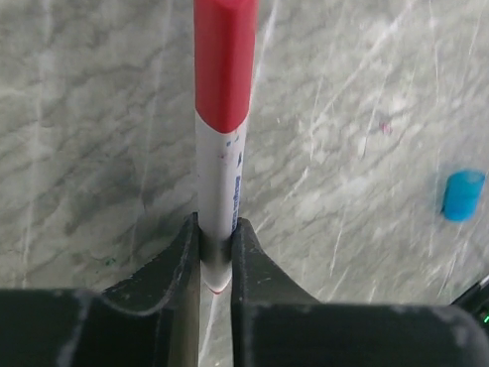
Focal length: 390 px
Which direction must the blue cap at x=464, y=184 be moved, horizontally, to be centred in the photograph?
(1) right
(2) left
2
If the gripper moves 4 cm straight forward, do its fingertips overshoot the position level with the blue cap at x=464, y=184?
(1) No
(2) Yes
1
